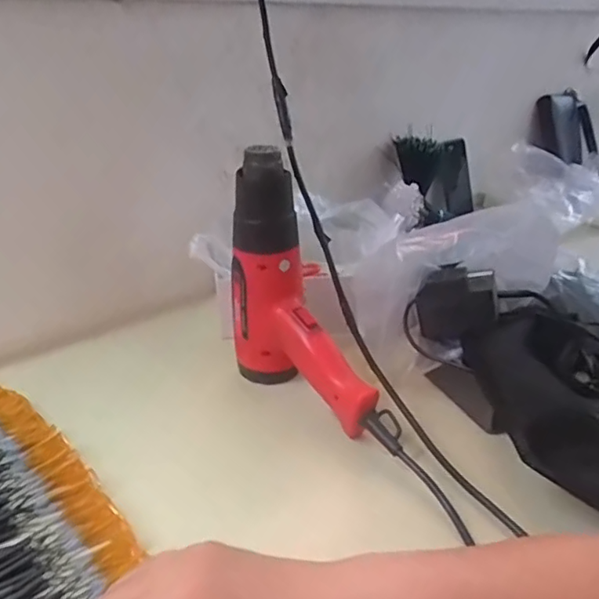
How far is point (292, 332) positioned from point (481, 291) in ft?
0.617

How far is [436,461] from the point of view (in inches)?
19.83

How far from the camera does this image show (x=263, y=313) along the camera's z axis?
0.578 m

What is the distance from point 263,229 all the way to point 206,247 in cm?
13.6

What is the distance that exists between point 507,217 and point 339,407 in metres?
0.260

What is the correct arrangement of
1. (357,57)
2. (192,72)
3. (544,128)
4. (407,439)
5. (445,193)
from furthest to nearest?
(544,128)
(445,193)
(357,57)
(192,72)
(407,439)

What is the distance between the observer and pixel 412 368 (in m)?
0.610

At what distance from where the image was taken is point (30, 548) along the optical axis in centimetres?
41.7

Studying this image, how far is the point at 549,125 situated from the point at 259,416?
1.219 metres

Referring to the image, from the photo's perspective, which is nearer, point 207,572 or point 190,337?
point 207,572

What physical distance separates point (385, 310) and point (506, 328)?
0.434 ft

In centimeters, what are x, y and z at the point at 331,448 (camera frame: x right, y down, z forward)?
(2.9, 13.6, 52.7)

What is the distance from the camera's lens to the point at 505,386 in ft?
1.629

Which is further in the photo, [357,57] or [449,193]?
[449,193]

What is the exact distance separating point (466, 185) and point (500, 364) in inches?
27.80

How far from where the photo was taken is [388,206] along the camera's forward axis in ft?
2.817

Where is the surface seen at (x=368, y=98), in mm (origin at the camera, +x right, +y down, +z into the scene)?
(111, -324, 930)

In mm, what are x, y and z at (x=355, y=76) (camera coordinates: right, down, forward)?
(86, -343, 887)

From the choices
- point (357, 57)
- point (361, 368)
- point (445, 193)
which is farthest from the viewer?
point (445, 193)

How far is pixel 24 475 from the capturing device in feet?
1.569

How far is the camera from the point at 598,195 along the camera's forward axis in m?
1.109

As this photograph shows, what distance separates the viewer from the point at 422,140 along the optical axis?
0.978 meters
